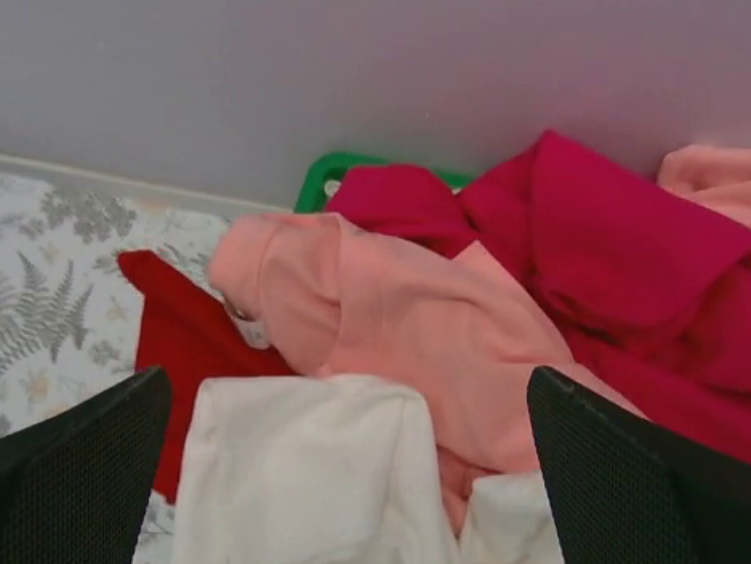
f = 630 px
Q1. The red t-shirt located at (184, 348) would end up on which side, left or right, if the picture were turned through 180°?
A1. Right

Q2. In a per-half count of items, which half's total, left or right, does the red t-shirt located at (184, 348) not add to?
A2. Right

